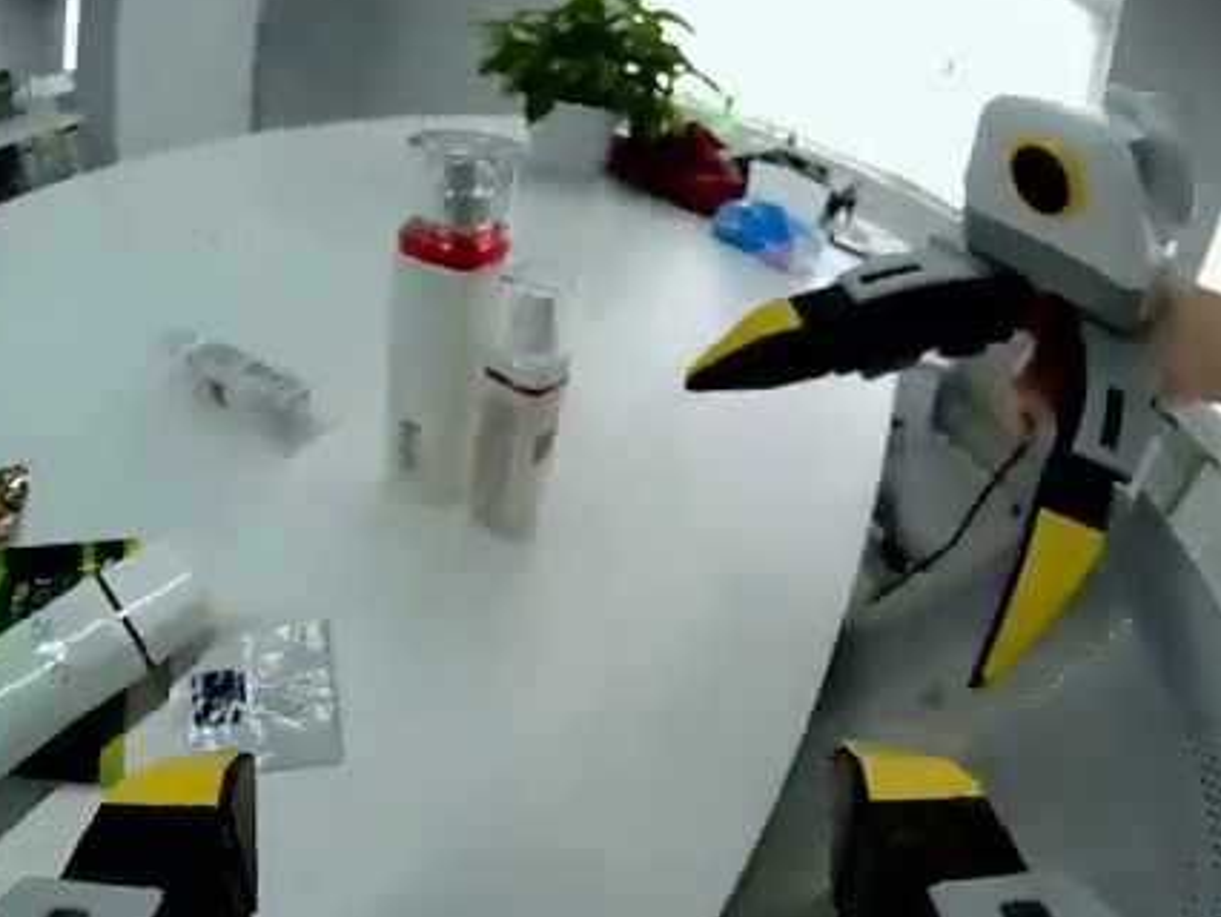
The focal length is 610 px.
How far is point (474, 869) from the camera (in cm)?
17.1
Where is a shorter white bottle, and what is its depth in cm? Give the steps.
Pixel: (528, 368)
Opposite edges: (483, 399), (560, 414)
Apparent size = sqrt((560 - 483)^2 + (414 - 399)^2) = 78 px
Physical size ≈ 3.1 cm
Distance from the camera = focal length * physical size / apparent size = 610 * 3.1 / 78 = 24.2 cm
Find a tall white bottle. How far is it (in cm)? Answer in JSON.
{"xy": [451, 245], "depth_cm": 21.1}
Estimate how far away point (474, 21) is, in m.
2.02
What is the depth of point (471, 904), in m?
0.16
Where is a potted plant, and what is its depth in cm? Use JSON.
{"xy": [597, 58], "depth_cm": 72.6}
